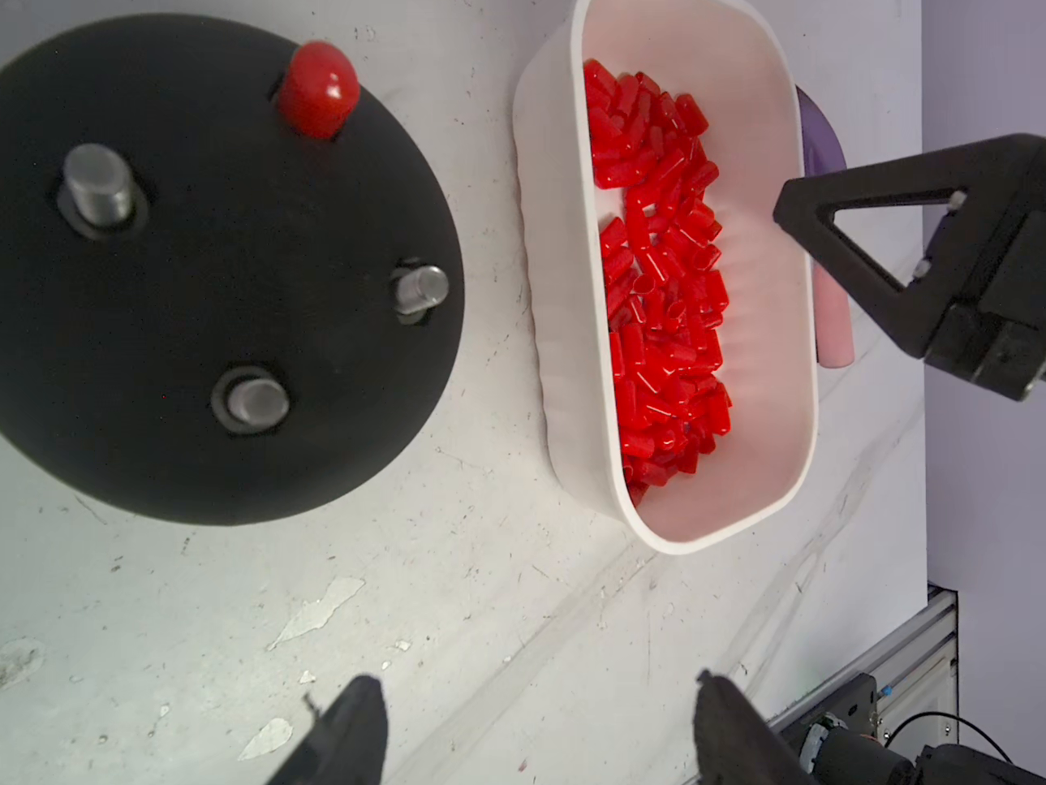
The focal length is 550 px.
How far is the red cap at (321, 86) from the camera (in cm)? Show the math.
Physical size ≈ 1.6 cm
Opposite edges: (299, 132), (340, 51)
Size in pixels = sqrt((340 - 299)^2 + (132 - 51)^2) = 91 px
Distance = focal length * physical size / size in pixels = 550 * 1.6 / 91 = 9.7 cm
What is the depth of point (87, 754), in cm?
17.9
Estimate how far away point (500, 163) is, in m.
0.268
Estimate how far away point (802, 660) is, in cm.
43.7
